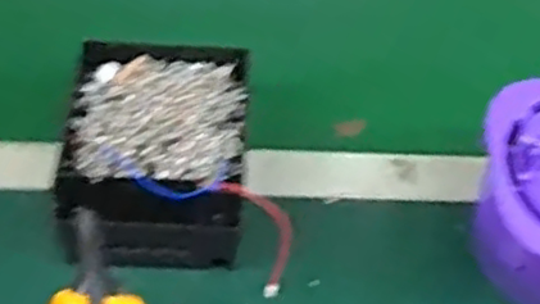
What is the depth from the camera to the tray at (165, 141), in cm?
56.8
